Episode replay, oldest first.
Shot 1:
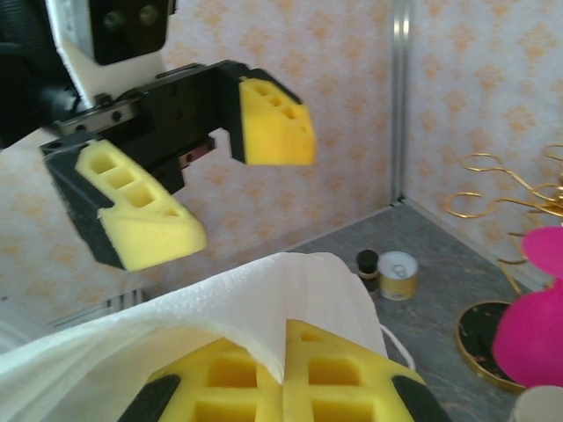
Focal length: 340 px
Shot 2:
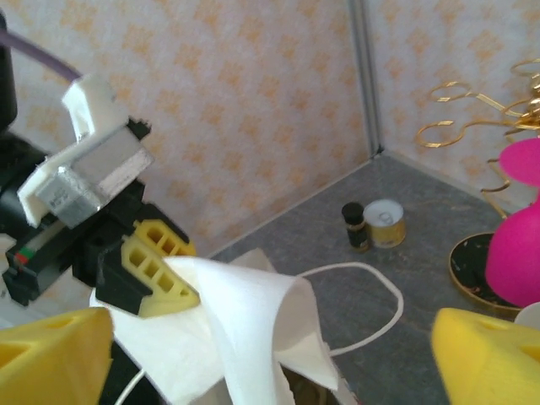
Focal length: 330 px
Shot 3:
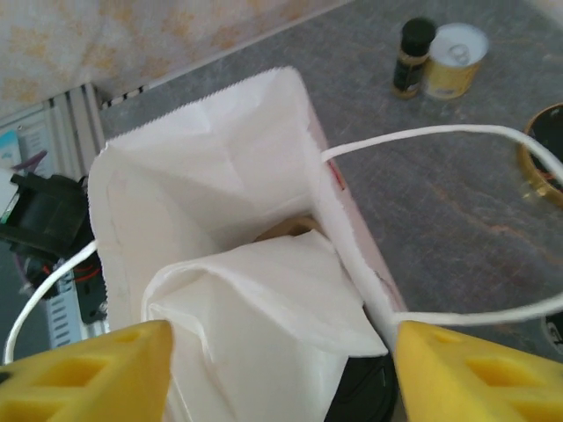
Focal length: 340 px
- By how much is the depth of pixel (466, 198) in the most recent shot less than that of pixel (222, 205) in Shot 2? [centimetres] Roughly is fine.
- 40 centimeters.
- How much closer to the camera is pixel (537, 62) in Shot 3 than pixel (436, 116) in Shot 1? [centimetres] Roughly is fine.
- 28 centimeters.
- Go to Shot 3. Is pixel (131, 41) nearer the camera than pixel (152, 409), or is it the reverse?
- Pixel (152, 409).
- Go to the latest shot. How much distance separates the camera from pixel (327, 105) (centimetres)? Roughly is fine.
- 51 centimeters.
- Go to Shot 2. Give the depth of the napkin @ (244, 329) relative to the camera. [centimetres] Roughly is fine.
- 16 centimeters.
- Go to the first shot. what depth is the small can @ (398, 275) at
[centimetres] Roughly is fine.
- 64 centimeters.
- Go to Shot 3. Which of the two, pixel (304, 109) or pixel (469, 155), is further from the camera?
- Pixel (469, 155).
